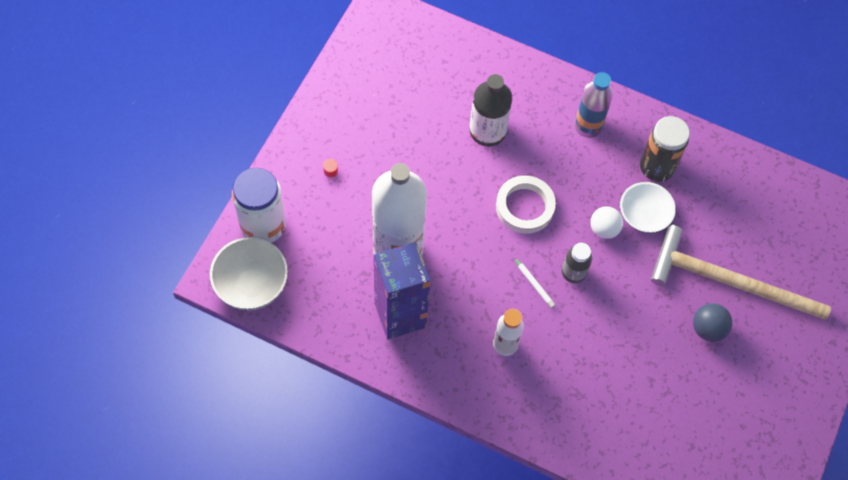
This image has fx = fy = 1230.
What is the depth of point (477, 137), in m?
2.268
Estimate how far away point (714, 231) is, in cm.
222.7
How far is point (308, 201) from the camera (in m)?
2.228
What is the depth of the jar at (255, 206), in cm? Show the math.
Actual size ≈ 7.9 cm
Edges: (236, 210), (282, 201)
Size in pixels = sqrt((282 - 236)^2 + (210 - 201)^2) = 47 px
Distance from the camera = focal length * actual size / size in pixels = 1230 * 7.9 / 47 = 206.7 cm
